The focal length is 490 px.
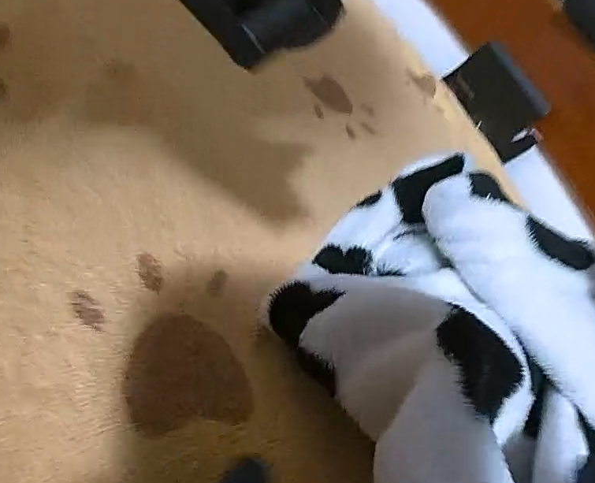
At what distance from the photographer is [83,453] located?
12.5 cm

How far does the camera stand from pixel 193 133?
0.770 feet

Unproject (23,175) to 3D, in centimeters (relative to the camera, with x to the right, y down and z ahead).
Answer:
(-10.6, -2.9, 16.4)

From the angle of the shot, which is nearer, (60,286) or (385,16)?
(60,286)

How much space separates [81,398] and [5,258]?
0.178 feet

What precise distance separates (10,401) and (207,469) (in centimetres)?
6.9

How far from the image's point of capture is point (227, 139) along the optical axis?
248 mm

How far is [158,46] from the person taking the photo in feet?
0.833

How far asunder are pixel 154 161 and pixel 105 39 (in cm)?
8.6

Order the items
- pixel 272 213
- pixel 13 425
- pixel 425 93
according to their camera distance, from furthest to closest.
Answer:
pixel 425 93, pixel 272 213, pixel 13 425

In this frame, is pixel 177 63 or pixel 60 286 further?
pixel 177 63

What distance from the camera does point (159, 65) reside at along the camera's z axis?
24.6 cm

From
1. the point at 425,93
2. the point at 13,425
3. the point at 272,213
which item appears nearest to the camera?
the point at 13,425

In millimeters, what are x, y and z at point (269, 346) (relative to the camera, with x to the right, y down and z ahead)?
(-12, 42, 193)

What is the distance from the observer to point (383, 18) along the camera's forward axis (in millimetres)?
583

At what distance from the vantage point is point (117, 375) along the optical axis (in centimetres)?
14.7

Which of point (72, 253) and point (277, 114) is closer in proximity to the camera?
point (72, 253)

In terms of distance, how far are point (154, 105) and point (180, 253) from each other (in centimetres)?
8.4

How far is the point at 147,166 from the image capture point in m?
0.205

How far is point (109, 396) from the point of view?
5.53 inches

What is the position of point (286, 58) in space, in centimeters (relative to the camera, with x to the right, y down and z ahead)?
(-1.3, -13.3, 33.7)

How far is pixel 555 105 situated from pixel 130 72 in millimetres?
467

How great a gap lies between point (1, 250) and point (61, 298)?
1.12 inches
